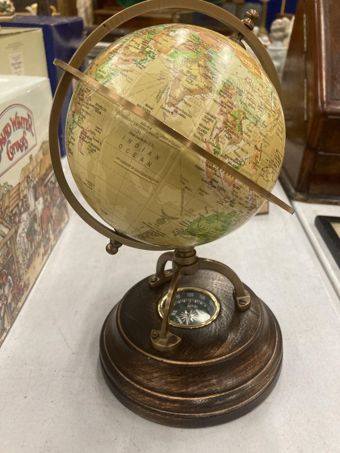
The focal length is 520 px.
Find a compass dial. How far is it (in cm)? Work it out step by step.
Location: (192, 308)
Opposite edges: (158, 310), (219, 305)
Size in the image = sqrt((219 - 158)^2 + (310 - 305)^2) = 61 px
True size: about 4.7 cm
Depth = focal length * true size / size in the image = 520 * 4.7 / 61 = 40.1 cm
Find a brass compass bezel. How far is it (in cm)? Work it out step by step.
Location: (197, 290)
Opposite edges: (158, 308), (220, 305)
Size in the image = sqrt((220 - 158)^2 + (308 - 305)^2) = 62 px
True size: about 4.8 cm
Depth = focal length * true size / size in the image = 520 * 4.8 / 62 = 40.3 cm
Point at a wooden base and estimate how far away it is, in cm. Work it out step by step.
Location: (197, 364)
Opposite edges: (101, 356), (280, 358)
Size in the image = sqrt((280 - 101)^2 + (358 - 356)^2) = 179 px
True size: about 12.5 cm
Depth = focal length * true size / size in the image = 520 * 12.5 / 179 = 36.3 cm
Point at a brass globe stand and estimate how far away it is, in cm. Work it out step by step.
Location: (179, 270)
Opposite edges: (150, 340), (213, 259)
Size in the image = sqrt((213 - 150)^2 + (340 - 259)^2) = 103 px
True size: about 7.4 cm
Depth = focal length * true size / size in the image = 520 * 7.4 / 103 = 37.4 cm
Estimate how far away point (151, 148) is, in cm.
29.2
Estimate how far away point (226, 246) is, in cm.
52.8
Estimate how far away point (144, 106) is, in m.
0.289
